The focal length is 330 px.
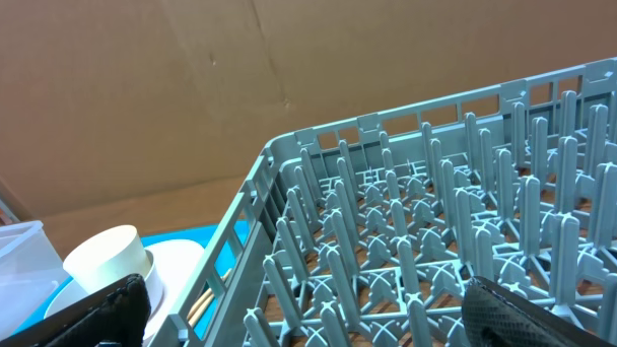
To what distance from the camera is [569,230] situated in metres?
0.20

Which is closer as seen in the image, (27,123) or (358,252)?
(358,252)

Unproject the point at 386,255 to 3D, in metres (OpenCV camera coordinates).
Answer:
(0.080, 0.085, 0.342)

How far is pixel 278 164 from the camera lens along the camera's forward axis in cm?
49.1

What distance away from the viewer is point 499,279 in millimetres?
259

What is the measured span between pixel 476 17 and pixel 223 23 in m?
0.39

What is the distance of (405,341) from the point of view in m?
0.26

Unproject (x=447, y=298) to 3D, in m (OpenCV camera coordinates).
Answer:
(0.119, 0.107, 0.281)

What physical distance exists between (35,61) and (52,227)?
1.190 ft

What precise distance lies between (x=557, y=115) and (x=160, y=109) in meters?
0.65

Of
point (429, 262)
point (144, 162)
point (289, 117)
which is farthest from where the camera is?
point (144, 162)

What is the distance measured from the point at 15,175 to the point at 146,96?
0.47m

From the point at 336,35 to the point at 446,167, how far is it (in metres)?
0.31

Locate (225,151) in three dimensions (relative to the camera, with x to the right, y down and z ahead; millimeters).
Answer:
(-167, -44, 661)

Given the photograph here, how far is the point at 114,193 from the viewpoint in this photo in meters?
0.77

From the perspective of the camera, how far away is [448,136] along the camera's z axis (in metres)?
0.45

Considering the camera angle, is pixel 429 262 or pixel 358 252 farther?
pixel 358 252

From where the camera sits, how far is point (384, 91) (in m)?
0.56

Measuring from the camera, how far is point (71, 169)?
29.64 inches

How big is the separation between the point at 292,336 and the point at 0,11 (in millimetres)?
770

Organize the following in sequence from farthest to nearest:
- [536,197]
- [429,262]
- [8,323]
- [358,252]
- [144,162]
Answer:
[144,162], [8,323], [358,252], [429,262], [536,197]

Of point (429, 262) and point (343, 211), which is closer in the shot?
point (429, 262)

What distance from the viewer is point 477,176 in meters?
0.41
